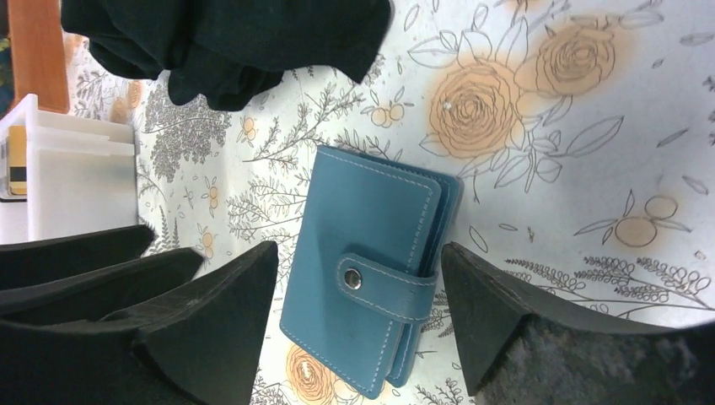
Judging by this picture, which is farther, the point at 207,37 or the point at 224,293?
the point at 207,37

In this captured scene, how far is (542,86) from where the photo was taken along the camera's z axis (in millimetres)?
143

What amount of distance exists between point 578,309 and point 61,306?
18.2 cm

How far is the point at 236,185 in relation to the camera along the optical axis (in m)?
0.26

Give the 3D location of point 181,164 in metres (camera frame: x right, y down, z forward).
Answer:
(-0.147, -0.035, 0.297)

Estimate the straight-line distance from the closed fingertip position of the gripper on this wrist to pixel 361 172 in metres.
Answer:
0.04

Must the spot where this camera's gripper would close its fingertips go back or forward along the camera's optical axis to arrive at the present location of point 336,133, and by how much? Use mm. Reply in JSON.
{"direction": "forward", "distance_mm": 54}

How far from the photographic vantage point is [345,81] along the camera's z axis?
0.656ft

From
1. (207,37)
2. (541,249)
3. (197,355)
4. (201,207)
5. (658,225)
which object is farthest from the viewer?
(201,207)

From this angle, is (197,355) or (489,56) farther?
(489,56)

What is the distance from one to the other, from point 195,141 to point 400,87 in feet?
0.60

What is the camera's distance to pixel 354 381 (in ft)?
0.56

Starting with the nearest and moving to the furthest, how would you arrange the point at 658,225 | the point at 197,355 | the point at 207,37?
1. the point at 197,355
2. the point at 658,225
3. the point at 207,37

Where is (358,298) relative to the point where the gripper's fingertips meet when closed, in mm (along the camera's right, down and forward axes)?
(0, 23, 14)

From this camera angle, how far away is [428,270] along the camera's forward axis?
0.16 m

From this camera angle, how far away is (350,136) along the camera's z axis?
0.20 metres

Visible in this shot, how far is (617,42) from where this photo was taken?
5.08 inches

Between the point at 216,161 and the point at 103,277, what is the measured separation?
0.426 feet

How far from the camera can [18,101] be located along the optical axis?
1.344 ft

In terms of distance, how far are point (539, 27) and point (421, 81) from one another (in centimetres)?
5.3

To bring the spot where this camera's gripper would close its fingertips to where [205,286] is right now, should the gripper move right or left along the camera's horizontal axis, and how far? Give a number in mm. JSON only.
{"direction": "left", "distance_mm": 40}

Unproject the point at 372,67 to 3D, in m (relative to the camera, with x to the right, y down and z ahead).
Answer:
(0.006, -0.073, 0.190)

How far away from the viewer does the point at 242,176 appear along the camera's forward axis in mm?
252

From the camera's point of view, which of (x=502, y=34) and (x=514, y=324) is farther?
(x=502, y=34)

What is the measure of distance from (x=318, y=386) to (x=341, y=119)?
0.505 ft

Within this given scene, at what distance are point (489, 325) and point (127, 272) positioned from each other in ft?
0.51

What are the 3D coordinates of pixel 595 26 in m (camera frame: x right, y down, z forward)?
(0.087, -0.066, 0.133)
